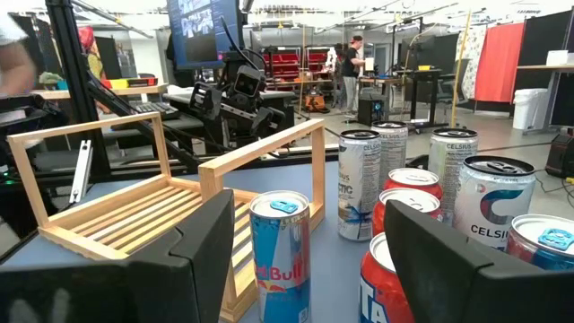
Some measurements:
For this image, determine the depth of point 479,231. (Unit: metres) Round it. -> Approximately 0.3m
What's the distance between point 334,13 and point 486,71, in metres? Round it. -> Approximately 2.6m
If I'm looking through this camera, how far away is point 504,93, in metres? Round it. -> Approximately 4.4m
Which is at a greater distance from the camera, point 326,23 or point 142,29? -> Point 326,23
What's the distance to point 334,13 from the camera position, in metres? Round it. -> Approximately 4.8m
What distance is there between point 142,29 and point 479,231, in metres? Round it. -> Approximately 4.7m
